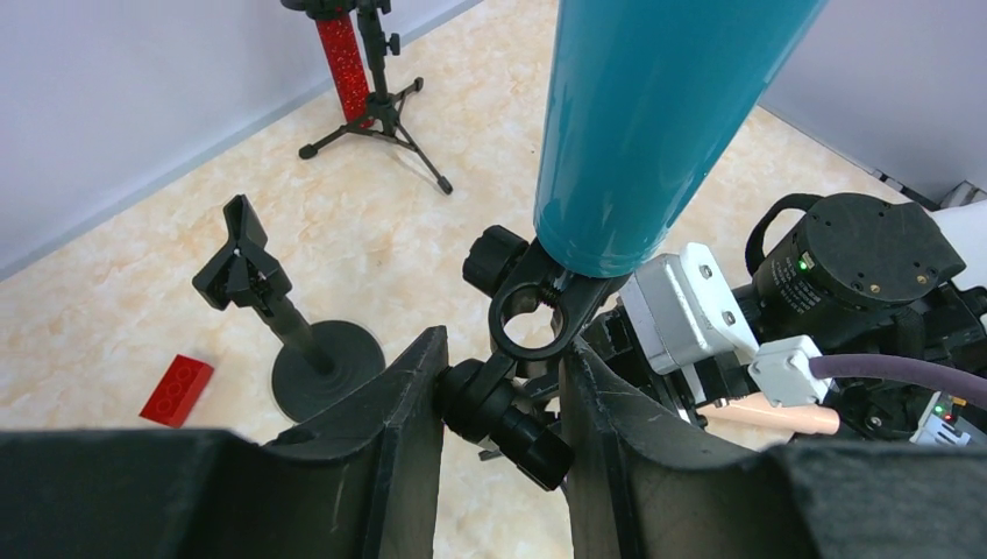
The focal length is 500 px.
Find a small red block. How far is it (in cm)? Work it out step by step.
Location: (178, 387)
Opposite edges: (160, 381), (195, 402)
Size in pixels = sqrt((195 - 160)**2 + (402 - 381)**2) = 41 px
True size ~ 3.8 cm
Distance = focal length * true size / size in pixels = 500 * 3.8 / 41 = 46.3 cm
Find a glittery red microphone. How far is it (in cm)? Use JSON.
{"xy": [342, 51], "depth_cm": 56.4}
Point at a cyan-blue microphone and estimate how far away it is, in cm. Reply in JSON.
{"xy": [653, 115], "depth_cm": 7.4}
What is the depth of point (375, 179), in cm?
62.6
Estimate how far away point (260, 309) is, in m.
0.344
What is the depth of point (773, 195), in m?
0.645
